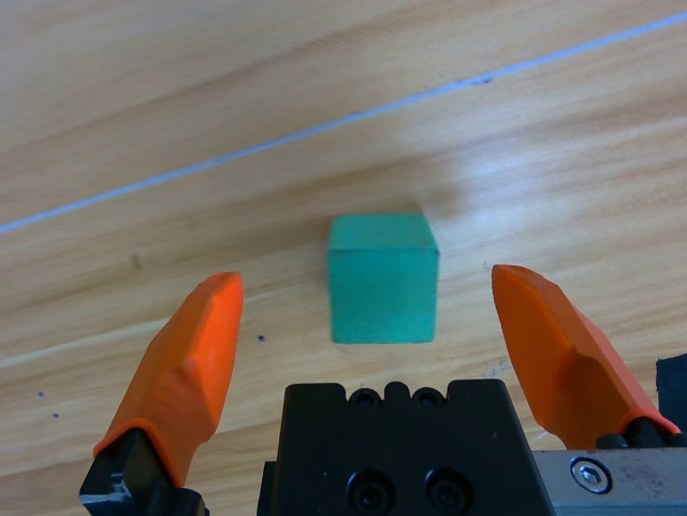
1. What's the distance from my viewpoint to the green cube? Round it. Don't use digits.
six inches
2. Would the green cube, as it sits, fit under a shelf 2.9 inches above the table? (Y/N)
Y
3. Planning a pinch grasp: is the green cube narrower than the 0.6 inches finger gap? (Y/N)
N
